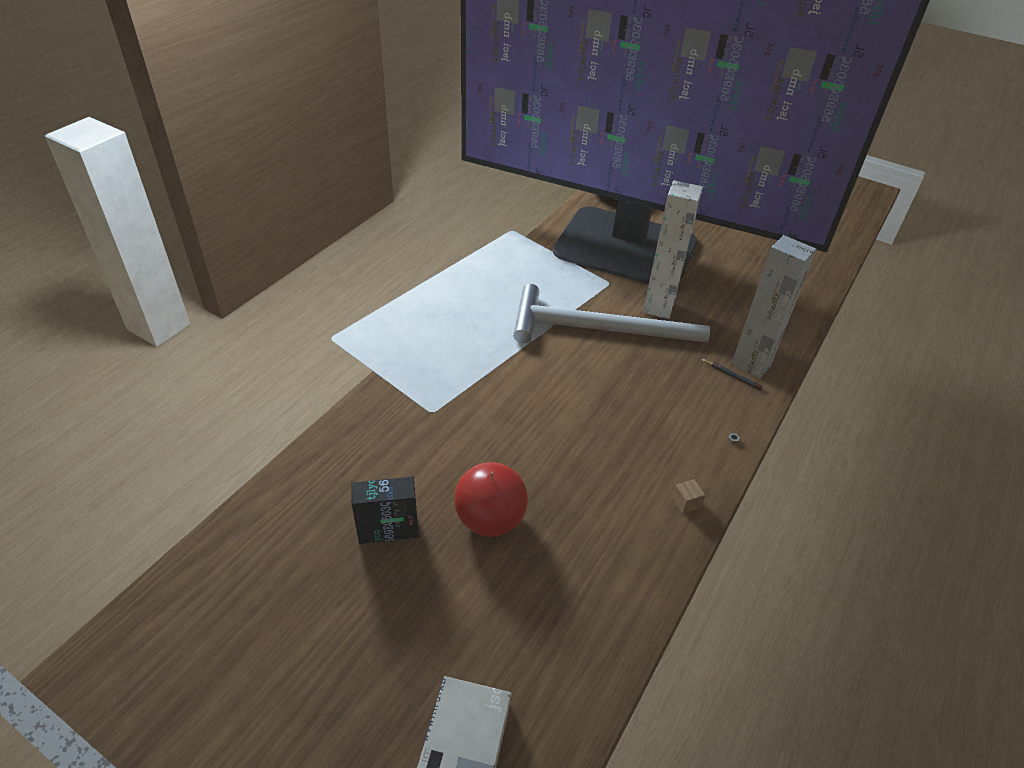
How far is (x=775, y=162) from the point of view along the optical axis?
42.80 inches

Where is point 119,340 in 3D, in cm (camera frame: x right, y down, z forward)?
(-113.8, -12.6, 217.2)

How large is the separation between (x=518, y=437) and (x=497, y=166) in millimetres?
537

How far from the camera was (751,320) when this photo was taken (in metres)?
1.025

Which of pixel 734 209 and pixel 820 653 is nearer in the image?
pixel 734 209

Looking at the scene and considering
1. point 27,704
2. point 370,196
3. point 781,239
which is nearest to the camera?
point 27,704

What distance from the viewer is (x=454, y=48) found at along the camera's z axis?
149.26 inches

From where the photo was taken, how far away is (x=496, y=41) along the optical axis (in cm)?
113.5

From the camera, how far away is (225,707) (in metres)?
0.717

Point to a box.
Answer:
(773, 305)

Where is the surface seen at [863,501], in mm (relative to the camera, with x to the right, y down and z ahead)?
(878, 293, 1872)

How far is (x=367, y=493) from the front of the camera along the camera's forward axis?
80.7 centimetres

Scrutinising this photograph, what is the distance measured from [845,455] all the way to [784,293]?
117.7cm

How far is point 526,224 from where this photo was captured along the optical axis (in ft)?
8.817

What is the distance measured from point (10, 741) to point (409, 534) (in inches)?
43.19

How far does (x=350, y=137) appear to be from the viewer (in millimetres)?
2408

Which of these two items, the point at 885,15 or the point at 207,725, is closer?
the point at 207,725

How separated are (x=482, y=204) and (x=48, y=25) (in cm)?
270.5
